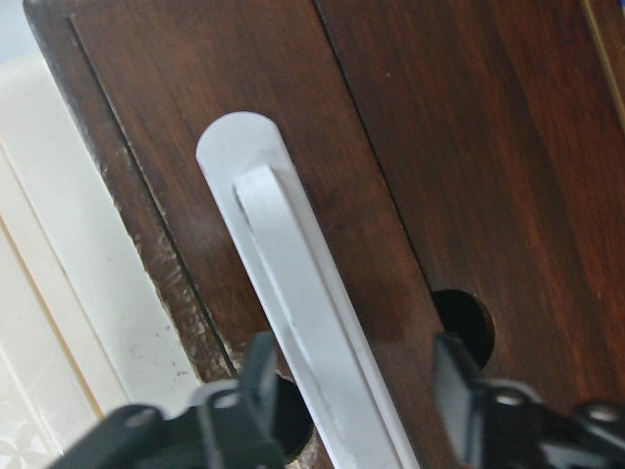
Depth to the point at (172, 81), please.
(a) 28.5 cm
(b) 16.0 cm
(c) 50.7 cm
(b)
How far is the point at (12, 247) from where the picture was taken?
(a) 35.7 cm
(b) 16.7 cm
(b)
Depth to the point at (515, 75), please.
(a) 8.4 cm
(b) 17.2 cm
(b)
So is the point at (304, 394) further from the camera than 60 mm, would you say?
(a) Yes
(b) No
(a)
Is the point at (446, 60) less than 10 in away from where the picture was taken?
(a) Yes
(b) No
(a)
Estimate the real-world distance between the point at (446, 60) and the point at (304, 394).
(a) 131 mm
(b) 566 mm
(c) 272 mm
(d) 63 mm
(a)
